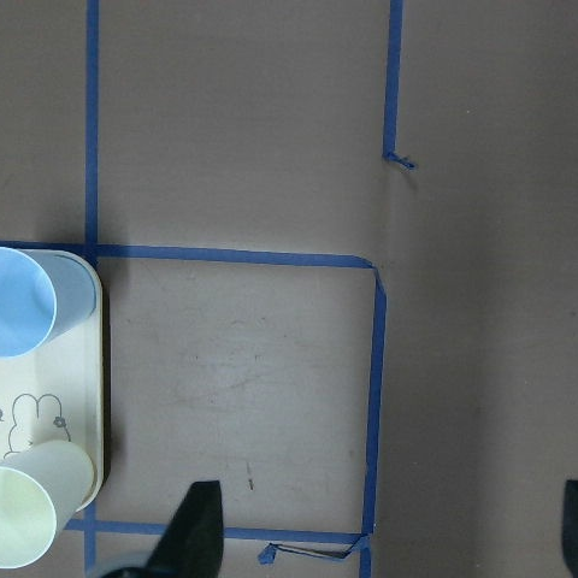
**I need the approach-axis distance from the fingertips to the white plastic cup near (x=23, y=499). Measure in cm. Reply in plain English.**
The along-axis distance from the fingertips to the white plastic cup near (x=23, y=499) works out to 28.3 centimeters.

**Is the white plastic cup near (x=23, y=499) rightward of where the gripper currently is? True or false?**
false

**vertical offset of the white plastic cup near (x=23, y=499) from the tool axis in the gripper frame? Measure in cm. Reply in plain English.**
The TCP, moving up or down in the gripper's own frame to center on the white plastic cup near (x=23, y=499), needs to go 14.4 centimeters down.

